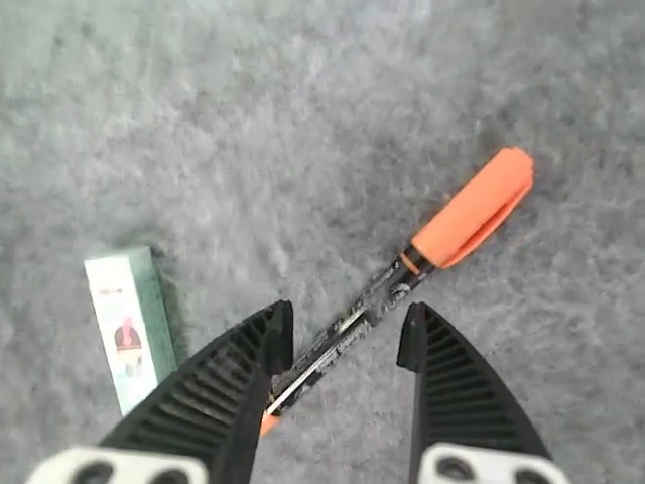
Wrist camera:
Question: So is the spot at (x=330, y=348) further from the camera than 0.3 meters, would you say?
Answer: no

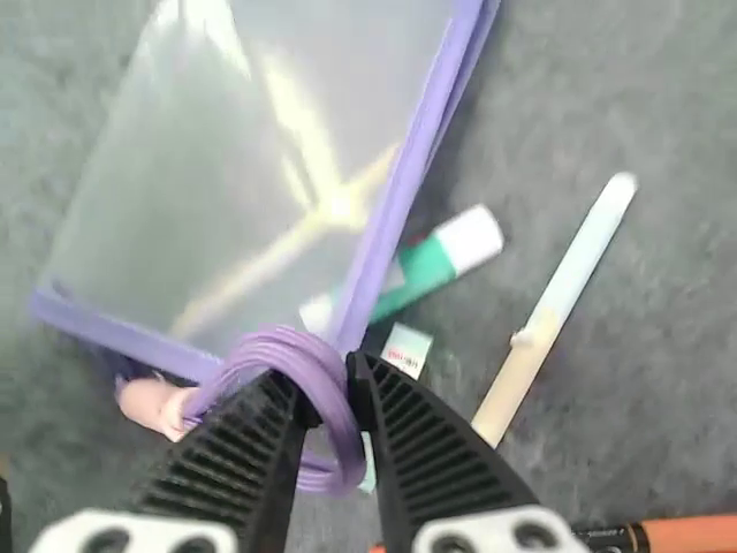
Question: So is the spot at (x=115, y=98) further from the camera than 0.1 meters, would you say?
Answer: yes

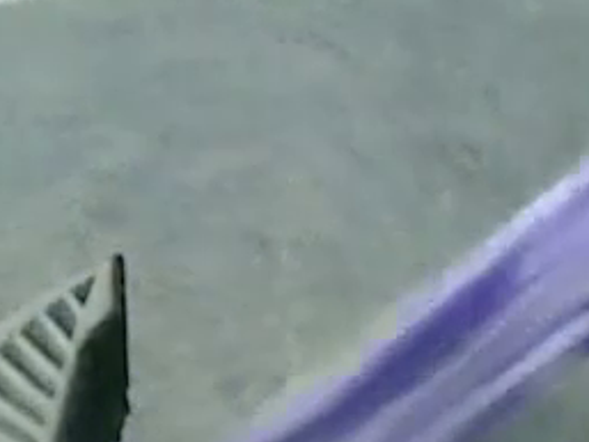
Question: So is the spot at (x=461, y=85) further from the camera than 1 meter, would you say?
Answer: no

